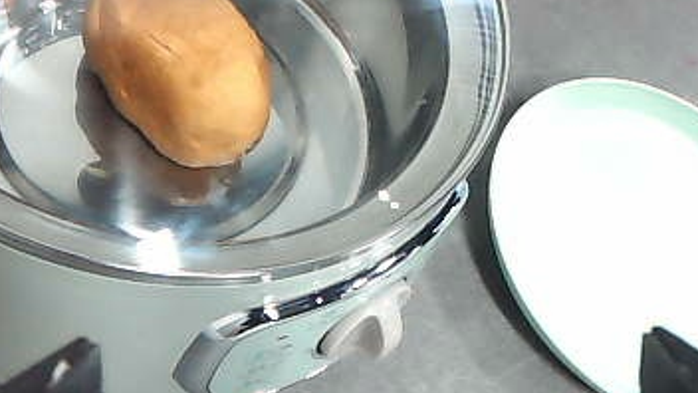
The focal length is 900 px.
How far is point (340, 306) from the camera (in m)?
0.29
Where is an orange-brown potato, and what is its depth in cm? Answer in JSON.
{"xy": [175, 56], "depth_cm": 33.9}
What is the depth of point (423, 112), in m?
0.36
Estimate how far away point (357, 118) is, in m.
0.42
